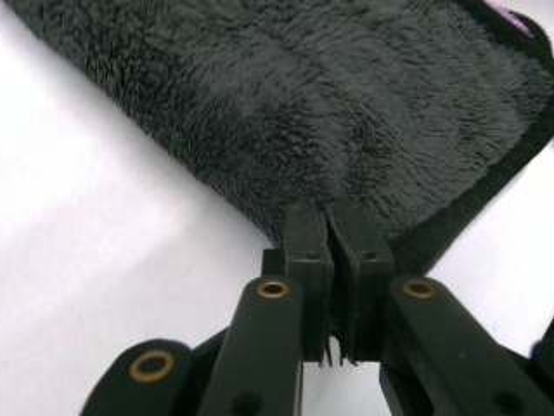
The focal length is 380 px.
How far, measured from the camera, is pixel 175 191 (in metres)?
0.135

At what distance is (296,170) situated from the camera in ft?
0.364

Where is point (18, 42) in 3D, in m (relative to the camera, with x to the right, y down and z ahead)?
(-0.101, -0.065, 0.148)

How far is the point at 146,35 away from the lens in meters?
0.119

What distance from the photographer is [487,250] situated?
14.2cm

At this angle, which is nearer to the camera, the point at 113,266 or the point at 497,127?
the point at 113,266

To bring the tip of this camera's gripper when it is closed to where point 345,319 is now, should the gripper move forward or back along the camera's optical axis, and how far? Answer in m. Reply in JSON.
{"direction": "back", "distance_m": 0.030}

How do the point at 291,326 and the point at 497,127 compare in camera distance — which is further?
the point at 497,127

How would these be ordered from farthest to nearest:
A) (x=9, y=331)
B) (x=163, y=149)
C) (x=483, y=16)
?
(x=483, y=16), (x=163, y=149), (x=9, y=331)

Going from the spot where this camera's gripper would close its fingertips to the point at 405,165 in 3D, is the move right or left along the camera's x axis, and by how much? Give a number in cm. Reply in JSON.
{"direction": "right", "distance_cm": 3.1}

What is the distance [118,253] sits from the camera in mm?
126

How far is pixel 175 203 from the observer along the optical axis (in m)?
0.134

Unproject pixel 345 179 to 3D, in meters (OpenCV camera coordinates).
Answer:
(0.021, -0.009, 0.113)

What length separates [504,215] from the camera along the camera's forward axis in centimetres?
14.8

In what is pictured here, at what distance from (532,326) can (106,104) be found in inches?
7.01

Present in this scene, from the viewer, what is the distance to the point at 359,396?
0.119m

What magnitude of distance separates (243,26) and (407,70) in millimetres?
69

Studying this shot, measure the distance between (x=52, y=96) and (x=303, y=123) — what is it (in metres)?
0.097

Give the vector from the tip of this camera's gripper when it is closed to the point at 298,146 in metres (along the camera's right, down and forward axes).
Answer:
(-0.006, -0.026, 0.001)

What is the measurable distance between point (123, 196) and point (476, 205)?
0.404ft

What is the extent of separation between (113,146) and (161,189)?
0.025m

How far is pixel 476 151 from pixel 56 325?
0.507ft

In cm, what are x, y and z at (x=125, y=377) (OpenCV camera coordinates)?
(-2.2, 2.4, 5.4)

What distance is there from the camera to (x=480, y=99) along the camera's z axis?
0.500ft

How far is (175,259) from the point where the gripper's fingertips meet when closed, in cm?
4.9

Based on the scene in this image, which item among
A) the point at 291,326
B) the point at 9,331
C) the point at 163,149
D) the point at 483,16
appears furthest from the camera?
the point at 483,16

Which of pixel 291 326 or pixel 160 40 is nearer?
pixel 291 326
